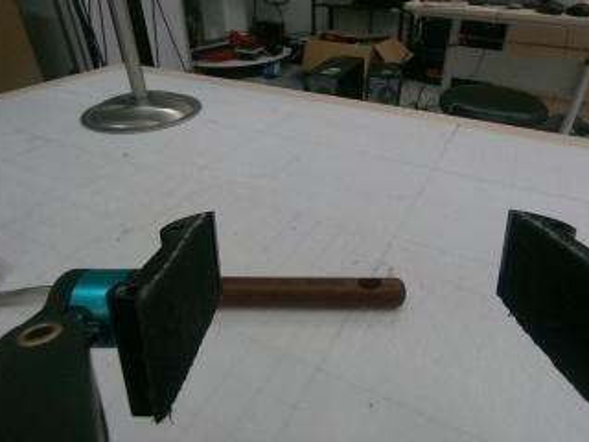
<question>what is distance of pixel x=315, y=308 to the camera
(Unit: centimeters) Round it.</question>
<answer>Approximately 24 centimeters.</answer>
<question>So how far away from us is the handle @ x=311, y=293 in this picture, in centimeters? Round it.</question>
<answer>Approximately 23 centimeters.</answer>
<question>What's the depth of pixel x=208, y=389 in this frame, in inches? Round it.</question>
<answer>Approximately 8 inches.</answer>
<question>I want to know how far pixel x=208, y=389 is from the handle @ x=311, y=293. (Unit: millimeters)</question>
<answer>Approximately 74 millimeters.</answer>
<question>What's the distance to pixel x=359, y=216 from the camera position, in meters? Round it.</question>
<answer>Approximately 0.32 meters.</answer>
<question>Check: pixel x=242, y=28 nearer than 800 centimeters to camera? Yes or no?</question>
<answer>Yes.</answer>
